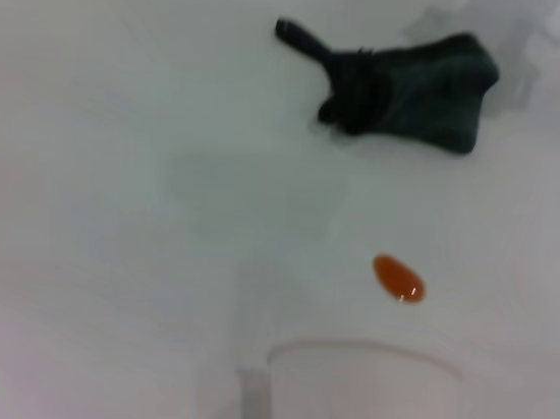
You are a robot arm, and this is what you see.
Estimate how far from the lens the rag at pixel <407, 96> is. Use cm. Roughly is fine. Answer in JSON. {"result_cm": 37}
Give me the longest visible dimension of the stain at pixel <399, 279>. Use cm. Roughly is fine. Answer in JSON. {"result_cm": 3}
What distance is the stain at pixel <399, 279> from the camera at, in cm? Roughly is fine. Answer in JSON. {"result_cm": 32}
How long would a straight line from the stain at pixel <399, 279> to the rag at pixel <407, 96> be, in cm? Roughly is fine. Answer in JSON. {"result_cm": 11}
